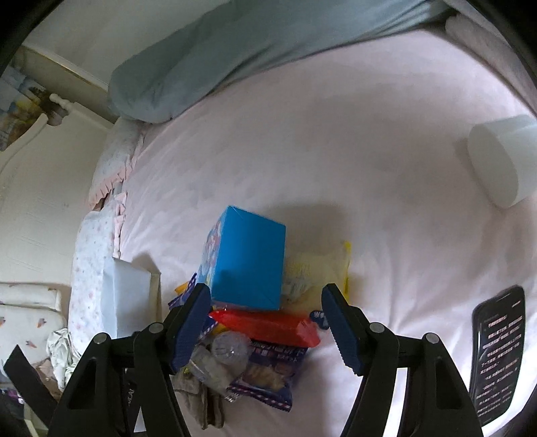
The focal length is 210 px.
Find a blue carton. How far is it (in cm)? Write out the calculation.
Pixel: (241, 267)
Edges: (237, 306), (247, 211)
Span in pixels = sqrt((247 - 237)^2 + (306 - 211)^2) = 96 px
True span ≈ 8.4 cm
Distance = focal length * true span / span in pixels = 210 * 8.4 / 96 = 18.4 cm
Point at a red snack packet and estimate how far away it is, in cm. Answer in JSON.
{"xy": [271, 326], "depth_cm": 17.6}
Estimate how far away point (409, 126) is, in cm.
20.7
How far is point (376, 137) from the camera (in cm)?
23.0
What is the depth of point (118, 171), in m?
0.66
